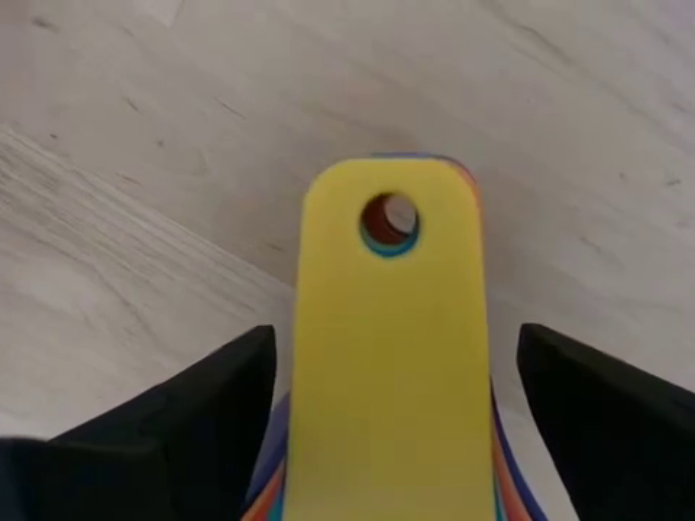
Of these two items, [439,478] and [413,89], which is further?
[413,89]

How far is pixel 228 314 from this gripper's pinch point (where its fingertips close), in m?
0.062

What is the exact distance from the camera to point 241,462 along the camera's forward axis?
8.3 centimetres

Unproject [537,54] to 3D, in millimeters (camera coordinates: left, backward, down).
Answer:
(-50, -123, -55)

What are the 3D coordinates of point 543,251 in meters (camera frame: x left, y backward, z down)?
(-0.059, -0.139, -0.003)

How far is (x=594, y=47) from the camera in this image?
12.2cm

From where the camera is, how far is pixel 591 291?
143 mm

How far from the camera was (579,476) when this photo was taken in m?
0.082

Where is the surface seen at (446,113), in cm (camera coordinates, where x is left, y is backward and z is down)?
(-2.7, -12.8, -4.0)

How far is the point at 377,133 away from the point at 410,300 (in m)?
0.071

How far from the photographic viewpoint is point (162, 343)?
0.150 m

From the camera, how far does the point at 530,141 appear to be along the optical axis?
5.11 inches

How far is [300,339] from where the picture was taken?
0.245ft

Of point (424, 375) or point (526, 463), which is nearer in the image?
point (424, 375)

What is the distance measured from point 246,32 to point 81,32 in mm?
44

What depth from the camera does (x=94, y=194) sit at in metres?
0.136

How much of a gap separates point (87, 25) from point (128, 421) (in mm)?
110

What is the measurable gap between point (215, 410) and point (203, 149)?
3.28 inches

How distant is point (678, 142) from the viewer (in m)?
0.129

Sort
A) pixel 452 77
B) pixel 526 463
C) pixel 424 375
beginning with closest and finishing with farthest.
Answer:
1. pixel 424 375
2. pixel 452 77
3. pixel 526 463

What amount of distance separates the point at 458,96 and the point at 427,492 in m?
0.098

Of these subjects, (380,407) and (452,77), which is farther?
(452,77)

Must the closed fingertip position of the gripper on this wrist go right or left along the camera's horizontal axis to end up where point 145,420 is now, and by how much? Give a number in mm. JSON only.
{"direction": "left", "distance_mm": 38}

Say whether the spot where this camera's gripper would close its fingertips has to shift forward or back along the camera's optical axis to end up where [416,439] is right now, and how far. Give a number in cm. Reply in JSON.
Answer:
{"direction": "back", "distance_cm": 3.6}

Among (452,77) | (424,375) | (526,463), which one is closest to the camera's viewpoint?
(424,375)

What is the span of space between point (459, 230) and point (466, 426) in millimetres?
31

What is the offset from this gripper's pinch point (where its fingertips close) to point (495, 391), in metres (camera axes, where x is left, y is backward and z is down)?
(-0.038, -0.045, 0.024)
